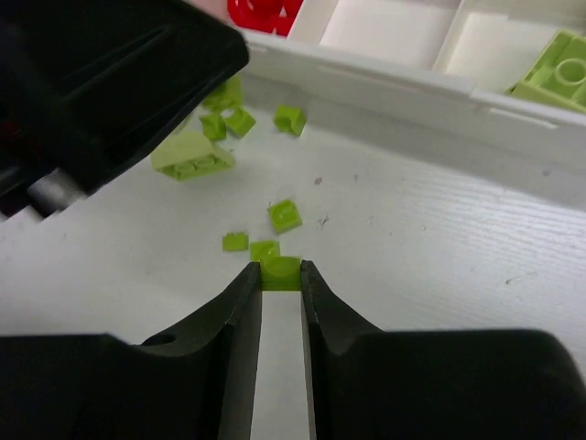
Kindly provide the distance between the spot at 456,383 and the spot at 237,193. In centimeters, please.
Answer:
approximately 23.2 centimeters
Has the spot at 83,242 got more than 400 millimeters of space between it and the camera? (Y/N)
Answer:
N
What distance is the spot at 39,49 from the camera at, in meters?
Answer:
approximately 0.091 meters
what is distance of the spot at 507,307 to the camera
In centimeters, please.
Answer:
approximately 19.2 centimeters
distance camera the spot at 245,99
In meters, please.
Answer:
approximately 0.265 meters
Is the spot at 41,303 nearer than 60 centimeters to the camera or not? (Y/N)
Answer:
Y
